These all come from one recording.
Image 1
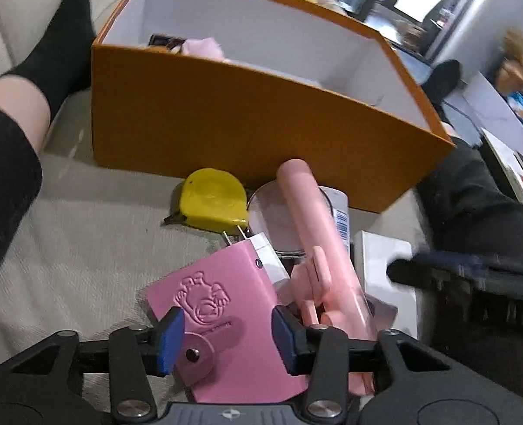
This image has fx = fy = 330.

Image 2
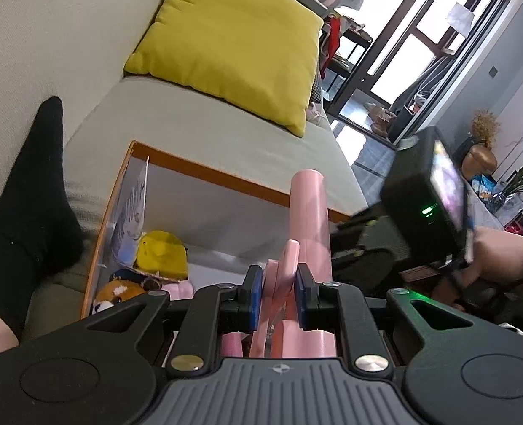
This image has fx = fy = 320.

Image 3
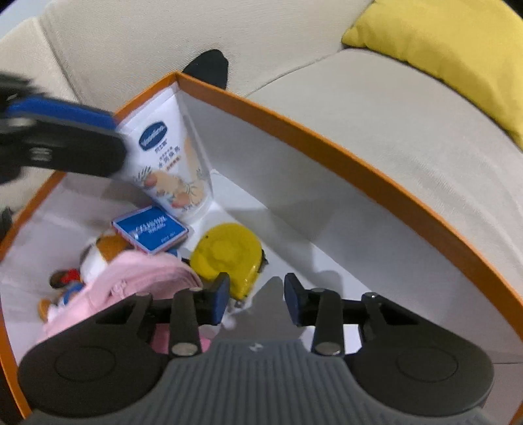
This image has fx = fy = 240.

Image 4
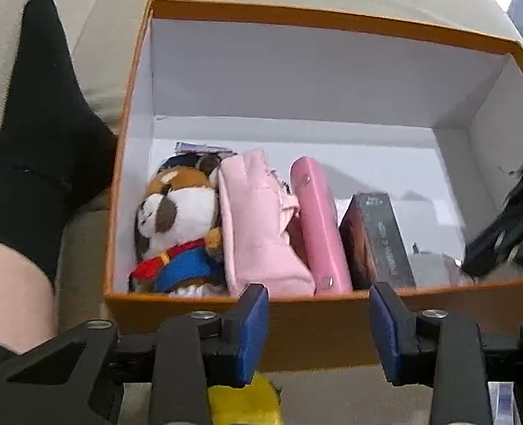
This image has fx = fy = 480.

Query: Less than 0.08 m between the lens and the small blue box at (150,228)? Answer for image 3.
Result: no
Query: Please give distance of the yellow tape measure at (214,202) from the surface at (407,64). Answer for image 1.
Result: ~2.618 m
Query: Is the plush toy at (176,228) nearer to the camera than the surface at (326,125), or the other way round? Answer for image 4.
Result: the plush toy at (176,228)
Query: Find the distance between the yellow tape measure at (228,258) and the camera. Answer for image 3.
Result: ~0.164 m
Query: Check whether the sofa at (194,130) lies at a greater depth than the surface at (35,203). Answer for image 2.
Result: yes
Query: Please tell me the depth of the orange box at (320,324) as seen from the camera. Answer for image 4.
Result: ~0.212 m
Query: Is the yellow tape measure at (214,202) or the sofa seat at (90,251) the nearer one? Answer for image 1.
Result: the sofa seat
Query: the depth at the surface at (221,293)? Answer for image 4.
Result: ~0.233 m
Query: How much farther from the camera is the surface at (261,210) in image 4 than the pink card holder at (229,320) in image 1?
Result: 0.071 m
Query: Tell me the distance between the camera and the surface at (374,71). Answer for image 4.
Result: ~0.354 m
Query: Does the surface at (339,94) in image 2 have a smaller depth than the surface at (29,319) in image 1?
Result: no
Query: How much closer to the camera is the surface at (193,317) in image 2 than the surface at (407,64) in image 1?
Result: 2.146 m
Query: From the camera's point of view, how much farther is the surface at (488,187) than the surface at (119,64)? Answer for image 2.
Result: ~1.509 m
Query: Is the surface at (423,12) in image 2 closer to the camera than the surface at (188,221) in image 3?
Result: no
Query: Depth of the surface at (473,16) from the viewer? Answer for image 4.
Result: ~0.595 m
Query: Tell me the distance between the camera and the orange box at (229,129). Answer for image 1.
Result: ~0.219 m
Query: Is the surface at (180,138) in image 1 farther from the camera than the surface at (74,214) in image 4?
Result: no
